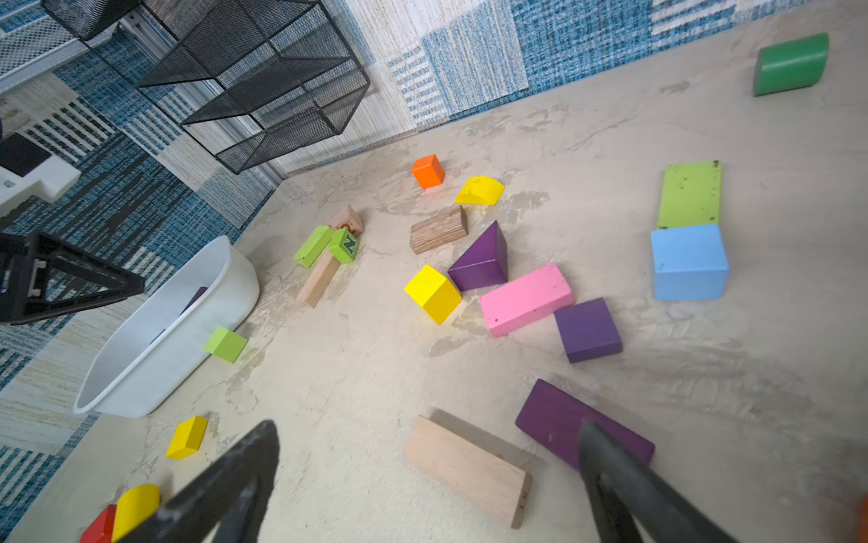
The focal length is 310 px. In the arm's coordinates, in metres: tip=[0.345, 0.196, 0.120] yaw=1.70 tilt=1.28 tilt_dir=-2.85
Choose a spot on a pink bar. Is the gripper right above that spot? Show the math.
Pink bar: at (525, 298)
Going straight down, the gripper lands at: (517, 500)
Error right in the image ≈ 0.028 m
Error up in the image ≈ 0.108 m
Image right, in the arm's axes = (cos(yaw), sin(yaw)) = (cos(1.70), sin(1.70)) = (-0.129, 0.992)
Image up, in the arm's axes = (-sin(yaw), cos(yaw)) = (-0.992, -0.129)
Move = error right · image right + error up · image up = 0.028 · (-0.129, 0.992) + 0.108 · (-0.992, -0.129) = (-0.111, 0.014) m
Goal = tip + move = (0.345, 0.196) + (-0.111, 0.014) = (0.234, 0.210) m
Distance to move = √((-0.111)² + 0.014²) = 0.112 m
Lined up (within 0.02 m)? 0.112 ≥ 0.02, so no
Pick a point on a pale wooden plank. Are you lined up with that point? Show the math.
Pale wooden plank: at (470, 470)
Going straight down, the gripper lands at: (517, 500)
Error right in the image ≈ -0.024 m
Error up in the image ≈ 0.014 m
Image right, in the arm's axes = (cos(yaw), sin(yaw)) = (cos(1.70), sin(1.70)) = (-0.129, 0.992)
Image up, in the arm's axes = (-sin(yaw), cos(yaw)) = (-0.992, -0.129)
Move = error right · image right + error up · image up = -0.024 · (-0.129, 0.992) + 0.014 · (-0.992, -0.129) = (-0.011, -0.026) m
Goal = tip + move = (0.345, 0.196) + (-0.011, -0.026) = (0.334, 0.170) m
Distance to move = √((-0.011)² + (-0.026)²) = 0.028 m
Lined up (within 0.02 m)? 0.028 ≥ 0.02, so no
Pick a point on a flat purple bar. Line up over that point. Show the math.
Flat purple bar: at (554, 418)
Going straight down, the gripper lands at: (517, 500)
Error right in the image ≈ 0.027 m
Error up in the image ≈ 0.033 m
Image right, in the arm's axes = (cos(yaw), sin(yaw)) = (cos(1.70), sin(1.70)) = (-0.129, 0.992)
Image up, in the arm's axes = (-sin(yaw), cos(yaw)) = (-0.992, -0.129)
Move = error right · image right + error up · image up = 0.027 · (-0.129, 0.992) + 0.033 · (-0.992, -0.129) = (-0.036, 0.023) m
Goal = tip + move = (0.345, 0.196) + (-0.036, 0.023) = (0.309, 0.219) m
Distance to move = √((-0.036)² + 0.023²) = 0.043 m
Lined up before the move (within 0.02 m)? 0.043 ≥ 0.02, so no
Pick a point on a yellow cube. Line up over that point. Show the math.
Yellow cube: at (432, 294)
Going straight down, the gripper lands at: (517, 500)
Error right in the image ≈ -0.038 m
Error up in the image ≈ 0.125 m
Image right, in the arm's axes = (cos(yaw), sin(yaw)) = (cos(1.70), sin(1.70)) = (-0.129, 0.992)
Image up, in the arm's axes = (-sin(yaw), cos(yaw)) = (-0.992, -0.129)
Move = error right · image right + error up · image up = -0.038 · (-0.129, 0.992) + 0.125 · (-0.992, -0.129) = (-0.119, -0.054) m
Goal = tip + move = (0.345, 0.196) + (-0.119, -0.054) = (0.226, 0.142) m
Distance to move = √((-0.119)² + (-0.054)²) = 0.131 m
Lined up before the move (within 0.02 m)? 0.131 ≥ 0.02, so no
